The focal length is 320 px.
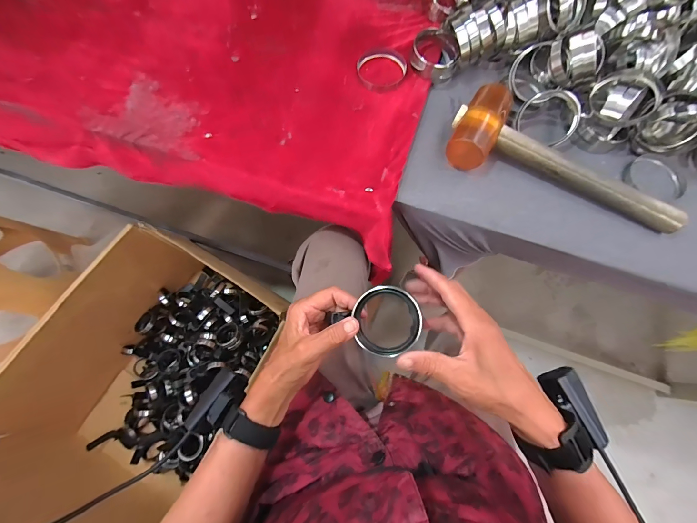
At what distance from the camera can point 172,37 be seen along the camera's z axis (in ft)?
1.638

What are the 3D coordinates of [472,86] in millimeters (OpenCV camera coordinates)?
(187, -264, 476)

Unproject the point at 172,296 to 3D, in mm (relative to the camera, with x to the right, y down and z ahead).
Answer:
(-565, 114, 1010)

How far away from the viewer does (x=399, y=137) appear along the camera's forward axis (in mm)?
432

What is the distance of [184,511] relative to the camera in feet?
0.995

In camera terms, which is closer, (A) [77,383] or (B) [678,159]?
(B) [678,159]

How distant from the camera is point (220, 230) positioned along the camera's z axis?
1028 millimetres

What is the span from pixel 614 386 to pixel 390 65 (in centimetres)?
120.5

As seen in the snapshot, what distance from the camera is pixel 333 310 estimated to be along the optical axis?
36.5 centimetres

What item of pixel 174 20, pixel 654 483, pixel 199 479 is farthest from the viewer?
pixel 654 483

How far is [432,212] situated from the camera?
41.9 cm

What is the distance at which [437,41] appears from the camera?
476 millimetres

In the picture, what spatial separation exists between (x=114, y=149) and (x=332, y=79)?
337 mm

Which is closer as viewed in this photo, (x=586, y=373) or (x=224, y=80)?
(x=224, y=80)

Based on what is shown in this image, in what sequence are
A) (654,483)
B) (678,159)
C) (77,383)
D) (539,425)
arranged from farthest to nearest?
(654,483), (77,383), (678,159), (539,425)

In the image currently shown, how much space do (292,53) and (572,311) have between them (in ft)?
3.672

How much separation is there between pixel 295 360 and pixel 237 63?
44.6 cm

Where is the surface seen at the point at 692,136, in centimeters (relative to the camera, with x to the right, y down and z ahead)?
(43.7, -15.9, 40.1)

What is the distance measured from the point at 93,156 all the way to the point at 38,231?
0.698m

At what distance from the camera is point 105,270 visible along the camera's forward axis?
0.819 metres

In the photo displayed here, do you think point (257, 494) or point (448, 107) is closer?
point (257, 494)

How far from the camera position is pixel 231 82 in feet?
1.538

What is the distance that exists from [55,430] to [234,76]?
1.057 meters
